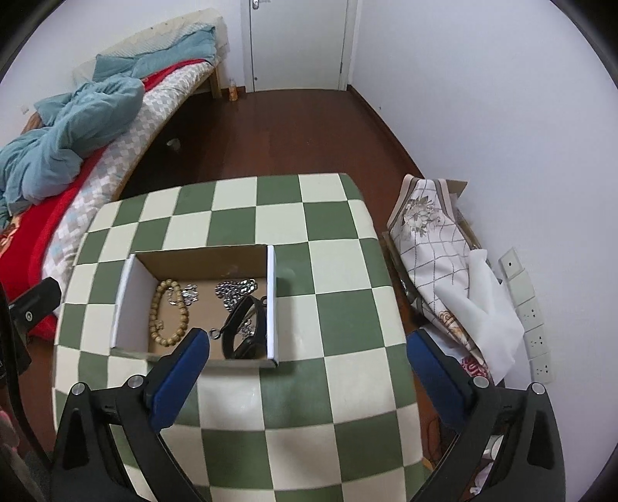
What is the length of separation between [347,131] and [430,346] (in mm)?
1577

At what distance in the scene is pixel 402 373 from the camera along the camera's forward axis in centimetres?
25.0

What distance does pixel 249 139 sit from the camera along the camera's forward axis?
1.270 meters

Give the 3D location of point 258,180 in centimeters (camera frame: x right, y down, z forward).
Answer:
(-8.8, -14.8, 40.8)

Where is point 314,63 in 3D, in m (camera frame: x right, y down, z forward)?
(0.068, -1.767, 1.567)

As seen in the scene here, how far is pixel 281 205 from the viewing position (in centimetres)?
37.7

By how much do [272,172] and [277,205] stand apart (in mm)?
819

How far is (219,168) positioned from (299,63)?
1.397 m

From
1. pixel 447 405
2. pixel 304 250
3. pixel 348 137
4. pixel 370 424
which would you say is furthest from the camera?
pixel 348 137

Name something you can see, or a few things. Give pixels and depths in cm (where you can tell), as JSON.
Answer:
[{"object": "wooden bead bracelet", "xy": [170, 313]}, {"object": "small ring", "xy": [214, 333]}, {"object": "open cardboard box", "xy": [201, 261], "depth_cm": 26.5}, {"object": "green-and-white checkered table", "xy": [328, 270], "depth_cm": 31.9}, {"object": "silver chain", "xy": [236, 292]}, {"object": "black band", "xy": [247, 328]}]

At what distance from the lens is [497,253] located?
2.024ft

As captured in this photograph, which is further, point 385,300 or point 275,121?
point 275,121

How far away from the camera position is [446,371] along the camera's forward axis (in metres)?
0.073

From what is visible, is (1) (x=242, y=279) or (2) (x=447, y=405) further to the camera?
(1) (x=242, y=279)

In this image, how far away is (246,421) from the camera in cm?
21.6

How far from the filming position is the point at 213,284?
0.980 ft

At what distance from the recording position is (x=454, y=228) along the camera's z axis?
2.216 feet

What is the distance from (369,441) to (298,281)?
221 millimetres
